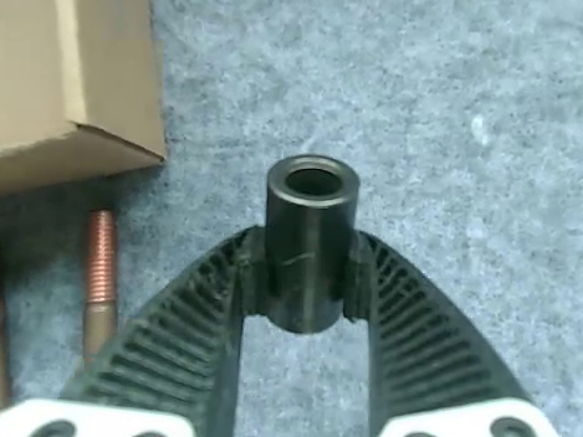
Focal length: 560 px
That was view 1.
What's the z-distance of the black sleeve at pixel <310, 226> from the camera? 10.6 centimeters
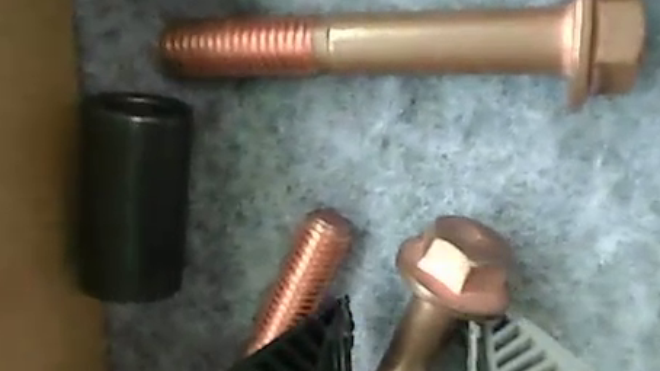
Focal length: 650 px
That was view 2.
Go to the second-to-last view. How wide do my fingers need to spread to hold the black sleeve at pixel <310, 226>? 1.7 centimeters
